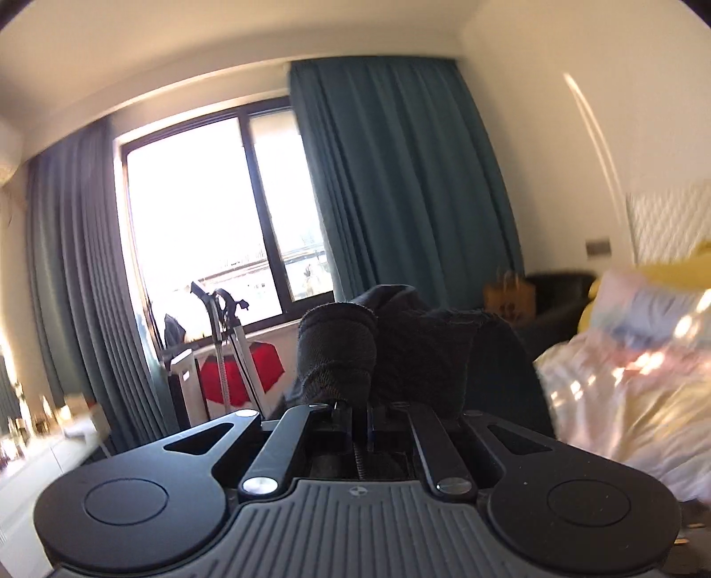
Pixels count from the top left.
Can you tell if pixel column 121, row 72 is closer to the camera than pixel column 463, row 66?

Yes

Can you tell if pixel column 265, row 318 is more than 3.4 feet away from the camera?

Yes

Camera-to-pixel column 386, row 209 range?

6 feet

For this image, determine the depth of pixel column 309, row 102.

5 feet

